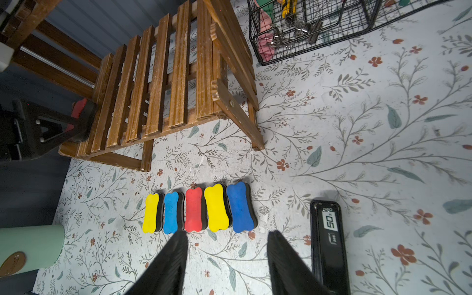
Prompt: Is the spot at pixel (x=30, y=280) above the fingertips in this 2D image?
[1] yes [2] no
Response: 2

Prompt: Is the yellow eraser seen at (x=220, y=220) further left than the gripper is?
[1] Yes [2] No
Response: 1

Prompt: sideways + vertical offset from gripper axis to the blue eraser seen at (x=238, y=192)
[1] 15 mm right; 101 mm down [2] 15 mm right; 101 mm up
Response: 1

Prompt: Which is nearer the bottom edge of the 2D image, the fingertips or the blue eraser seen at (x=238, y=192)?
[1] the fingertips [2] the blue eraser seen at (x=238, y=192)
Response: 1

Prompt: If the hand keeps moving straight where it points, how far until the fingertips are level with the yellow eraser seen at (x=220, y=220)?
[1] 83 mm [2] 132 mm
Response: 2

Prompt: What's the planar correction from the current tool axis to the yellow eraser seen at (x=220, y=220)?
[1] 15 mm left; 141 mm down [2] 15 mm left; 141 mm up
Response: 1

